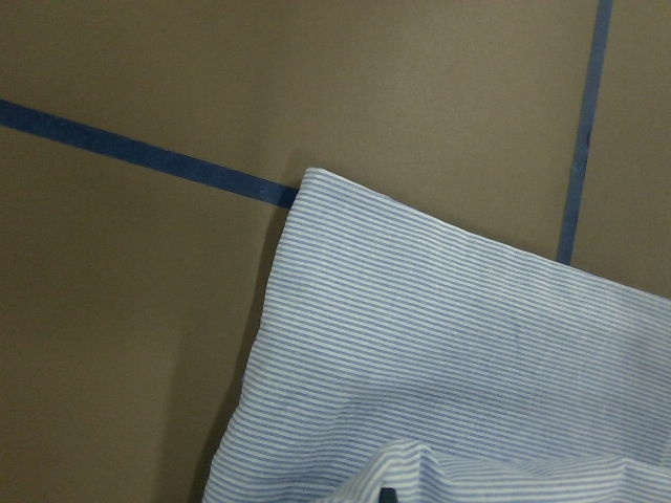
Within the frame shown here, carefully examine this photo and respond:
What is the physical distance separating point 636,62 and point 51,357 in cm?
32.9

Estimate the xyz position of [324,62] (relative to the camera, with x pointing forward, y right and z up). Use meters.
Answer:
(0.225, -0.005, 0.089)

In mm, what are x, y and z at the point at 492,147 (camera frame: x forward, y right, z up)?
(248, 79, 54)

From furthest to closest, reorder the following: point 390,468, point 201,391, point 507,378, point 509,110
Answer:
point 509,110 → point 507,378 → point 201,391 → point 390,468

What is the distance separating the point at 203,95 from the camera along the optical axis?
0.209 m

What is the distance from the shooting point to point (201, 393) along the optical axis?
205 millimetres

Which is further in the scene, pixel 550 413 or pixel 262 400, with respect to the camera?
pixel 550 413

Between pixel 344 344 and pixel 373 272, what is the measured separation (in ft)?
0.109

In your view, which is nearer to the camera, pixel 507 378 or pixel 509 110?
pixel 507 378

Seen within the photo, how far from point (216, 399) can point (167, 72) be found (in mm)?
140

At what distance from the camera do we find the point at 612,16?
0.892ft

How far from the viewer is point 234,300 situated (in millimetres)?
210

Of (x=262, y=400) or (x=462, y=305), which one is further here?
(x=462, y=305)

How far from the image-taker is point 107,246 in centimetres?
19.6

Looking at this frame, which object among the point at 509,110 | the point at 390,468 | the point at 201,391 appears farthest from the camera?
the point at 509,110

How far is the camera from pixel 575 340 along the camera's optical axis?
9.51 inches

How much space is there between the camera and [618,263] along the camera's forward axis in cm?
26.9

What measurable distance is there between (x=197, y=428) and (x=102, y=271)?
75 mm

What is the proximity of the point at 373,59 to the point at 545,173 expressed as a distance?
0.355 feet

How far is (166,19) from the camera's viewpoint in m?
0.206

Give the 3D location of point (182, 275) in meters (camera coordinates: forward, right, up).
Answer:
(0.204, -0.064, -0.009)

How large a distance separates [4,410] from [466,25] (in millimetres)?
267

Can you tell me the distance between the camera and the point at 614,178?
0.269 m
